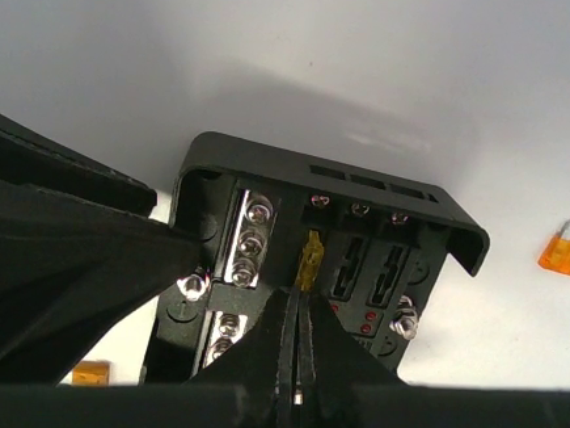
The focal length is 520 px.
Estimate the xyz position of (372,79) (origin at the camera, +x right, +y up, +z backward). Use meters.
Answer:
(0.026, 0.040, -0.155)

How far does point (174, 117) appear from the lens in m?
0.157

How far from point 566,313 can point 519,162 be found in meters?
0.070

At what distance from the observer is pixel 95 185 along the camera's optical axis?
14.2cm

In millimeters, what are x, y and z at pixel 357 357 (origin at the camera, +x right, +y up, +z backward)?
(13, -25, -90)

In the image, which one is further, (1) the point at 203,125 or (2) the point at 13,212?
(1) the point at 203,125

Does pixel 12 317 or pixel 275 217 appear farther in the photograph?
pixel 275 217

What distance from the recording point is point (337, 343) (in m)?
0.097

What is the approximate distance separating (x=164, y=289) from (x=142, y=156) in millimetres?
43

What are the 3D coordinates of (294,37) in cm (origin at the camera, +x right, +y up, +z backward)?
(0.3, 5.0, -14.9)

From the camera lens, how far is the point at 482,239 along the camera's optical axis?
140 millimetres

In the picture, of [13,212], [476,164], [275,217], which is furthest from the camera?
[476,164]

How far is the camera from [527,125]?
0.535 feet

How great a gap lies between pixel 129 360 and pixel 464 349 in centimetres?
12.9

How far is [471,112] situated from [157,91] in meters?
0.096

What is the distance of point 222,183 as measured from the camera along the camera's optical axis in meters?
0.140

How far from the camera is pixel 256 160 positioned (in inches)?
5.55

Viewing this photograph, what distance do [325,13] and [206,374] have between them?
108 mm

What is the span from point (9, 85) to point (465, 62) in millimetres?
133

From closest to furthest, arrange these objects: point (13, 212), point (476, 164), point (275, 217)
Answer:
point (13, 212)
point (275, 217)
point (476, 164)

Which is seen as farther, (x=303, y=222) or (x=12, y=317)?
(x=303, y=222)

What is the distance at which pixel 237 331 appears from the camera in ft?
0.513

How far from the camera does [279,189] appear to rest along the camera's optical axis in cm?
13.9
